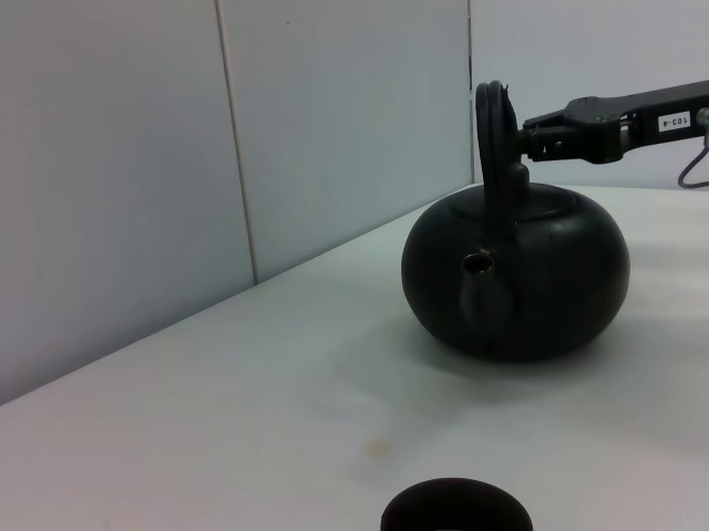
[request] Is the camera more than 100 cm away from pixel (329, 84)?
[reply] Nope
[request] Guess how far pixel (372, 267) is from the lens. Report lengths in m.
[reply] That's 0.585 m.
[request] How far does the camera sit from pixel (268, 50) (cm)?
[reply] Close to 54.2 cm.
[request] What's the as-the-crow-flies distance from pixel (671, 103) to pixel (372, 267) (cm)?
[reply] I get 28.1 cm.
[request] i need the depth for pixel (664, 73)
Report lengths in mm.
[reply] Approximately 694 mm.
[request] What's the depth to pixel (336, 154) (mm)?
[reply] Approximately 630 mm.
